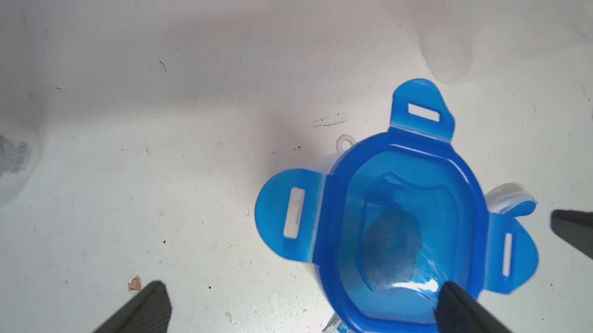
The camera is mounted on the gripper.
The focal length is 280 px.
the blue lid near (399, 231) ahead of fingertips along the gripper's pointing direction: 3 centimetres
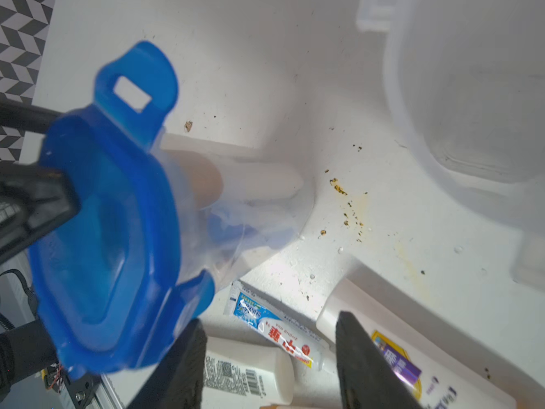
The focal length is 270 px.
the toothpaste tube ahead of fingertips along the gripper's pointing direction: 8 centimetres
